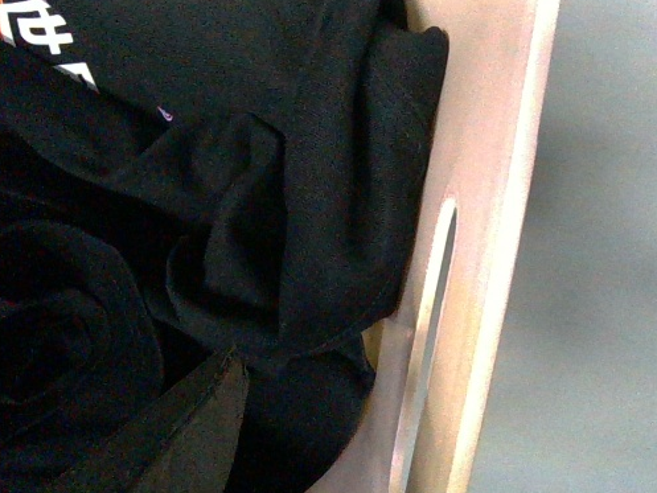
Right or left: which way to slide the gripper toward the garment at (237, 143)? left
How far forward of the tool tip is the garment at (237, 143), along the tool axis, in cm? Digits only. 12.5
